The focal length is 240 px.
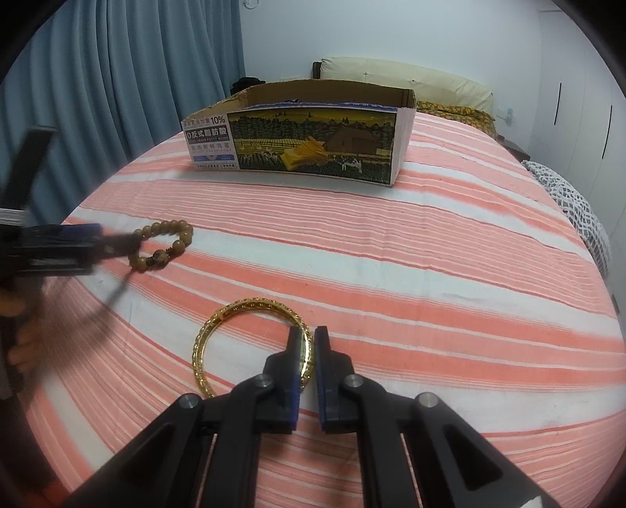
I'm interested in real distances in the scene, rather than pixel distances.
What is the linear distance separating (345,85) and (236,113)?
211 mm

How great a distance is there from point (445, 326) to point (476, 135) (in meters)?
0.606

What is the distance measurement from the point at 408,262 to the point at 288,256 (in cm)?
8.6

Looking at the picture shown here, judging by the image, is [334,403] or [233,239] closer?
[334,403]

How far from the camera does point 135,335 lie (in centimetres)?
12.9

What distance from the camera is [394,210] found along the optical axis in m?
0.202

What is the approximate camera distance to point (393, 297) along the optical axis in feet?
0.464

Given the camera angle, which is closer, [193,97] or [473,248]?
[473,248]

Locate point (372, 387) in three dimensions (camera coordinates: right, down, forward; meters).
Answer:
(0.022, 0.041, 0.075)

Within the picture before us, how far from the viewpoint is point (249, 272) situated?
163 mm

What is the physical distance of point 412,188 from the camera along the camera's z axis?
0.752 ft

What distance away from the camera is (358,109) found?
181 mm

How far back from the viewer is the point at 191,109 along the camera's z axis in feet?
4.422

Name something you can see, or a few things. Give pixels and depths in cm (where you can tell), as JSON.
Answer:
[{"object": "striped bed", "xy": [430, 274], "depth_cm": 15.1}, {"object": "gold bangle", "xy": [216, 321]}, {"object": "netted cloth", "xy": [571, 203]}]

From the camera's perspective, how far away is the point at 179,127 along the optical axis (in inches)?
53.08

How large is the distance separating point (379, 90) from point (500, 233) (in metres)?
0.288

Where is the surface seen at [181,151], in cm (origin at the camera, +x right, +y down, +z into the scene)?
(-24.6, -23.0, 38.0)

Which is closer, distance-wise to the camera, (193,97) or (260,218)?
(260,218)
